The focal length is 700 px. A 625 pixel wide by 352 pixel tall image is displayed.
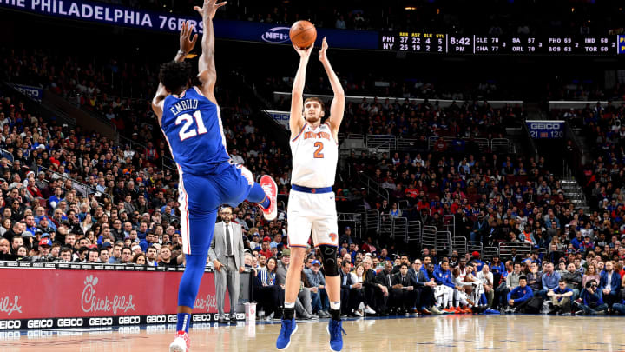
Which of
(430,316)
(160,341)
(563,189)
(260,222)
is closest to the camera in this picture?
(160,341)

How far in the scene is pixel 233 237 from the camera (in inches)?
533

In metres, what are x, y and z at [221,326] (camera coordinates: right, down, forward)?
(-1.62, 2.67, 12.51)

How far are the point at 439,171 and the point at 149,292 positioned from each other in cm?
1716

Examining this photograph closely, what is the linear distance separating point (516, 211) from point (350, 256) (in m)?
9.58

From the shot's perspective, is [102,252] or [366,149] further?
[366,149]

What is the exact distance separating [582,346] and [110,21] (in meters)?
22.0

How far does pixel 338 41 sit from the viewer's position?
3136 centimetres

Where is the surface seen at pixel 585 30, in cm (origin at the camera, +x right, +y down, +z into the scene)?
(1245, -661, 3203)

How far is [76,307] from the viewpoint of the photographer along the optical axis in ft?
37.5

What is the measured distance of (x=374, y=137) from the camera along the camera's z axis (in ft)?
102

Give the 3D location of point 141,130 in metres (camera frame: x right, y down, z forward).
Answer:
(-6.12, -1.61, 25.06)

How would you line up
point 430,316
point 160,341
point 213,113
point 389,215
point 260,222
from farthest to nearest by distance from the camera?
point 389,215, point 260,222, point 430,316, point 160,341, point 213,113

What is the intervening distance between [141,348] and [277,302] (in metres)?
7.58

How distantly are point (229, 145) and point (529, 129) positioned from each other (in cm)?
1486

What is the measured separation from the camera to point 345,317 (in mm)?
16391

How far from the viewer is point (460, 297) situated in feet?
62.5

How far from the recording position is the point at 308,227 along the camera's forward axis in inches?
295

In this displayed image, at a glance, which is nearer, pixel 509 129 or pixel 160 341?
pixel 160 341

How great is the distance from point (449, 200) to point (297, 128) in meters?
18.9

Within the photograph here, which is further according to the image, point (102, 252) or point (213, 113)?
point (102, 252)

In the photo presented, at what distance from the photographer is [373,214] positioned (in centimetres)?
2472

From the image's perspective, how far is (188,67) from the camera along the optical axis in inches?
242
